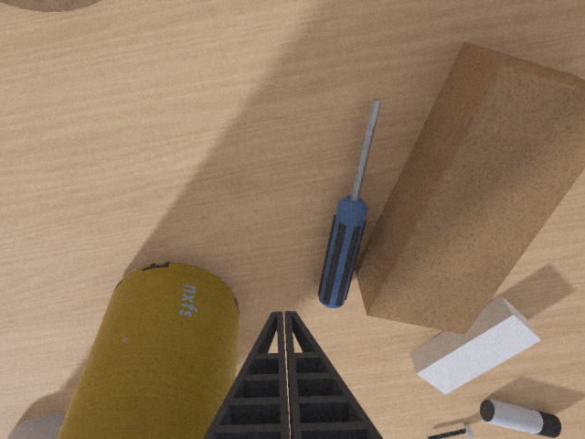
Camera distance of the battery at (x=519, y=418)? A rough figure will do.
30 centimeters
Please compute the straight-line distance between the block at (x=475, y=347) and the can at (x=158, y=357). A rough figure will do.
17 centimeters
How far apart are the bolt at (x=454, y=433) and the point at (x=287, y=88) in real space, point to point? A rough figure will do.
25 centimeters
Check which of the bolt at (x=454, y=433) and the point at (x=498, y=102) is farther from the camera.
the bolt at (x=454, y=433)
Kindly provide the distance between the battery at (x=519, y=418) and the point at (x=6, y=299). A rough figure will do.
30 centimeters
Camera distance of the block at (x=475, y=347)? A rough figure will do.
25 centimeters
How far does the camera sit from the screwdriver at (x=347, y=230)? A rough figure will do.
21 centimeters
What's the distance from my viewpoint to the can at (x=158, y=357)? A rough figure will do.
18 centimeters
